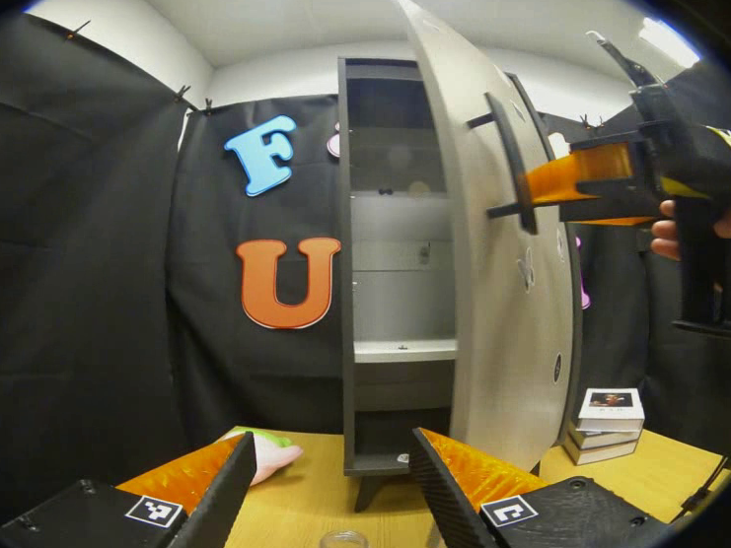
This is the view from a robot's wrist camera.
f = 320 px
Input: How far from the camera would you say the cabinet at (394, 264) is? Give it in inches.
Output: About 27.8 inches
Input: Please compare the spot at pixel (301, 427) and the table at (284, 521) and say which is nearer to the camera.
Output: The table at (284, 521)
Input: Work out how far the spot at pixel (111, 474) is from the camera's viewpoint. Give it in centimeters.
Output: About 49.9 centimeters
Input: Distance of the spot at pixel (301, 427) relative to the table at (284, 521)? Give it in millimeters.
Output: About 478 millimeters
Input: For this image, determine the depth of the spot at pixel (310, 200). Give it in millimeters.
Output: About 934 millimeters
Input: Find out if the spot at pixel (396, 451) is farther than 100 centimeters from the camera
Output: No
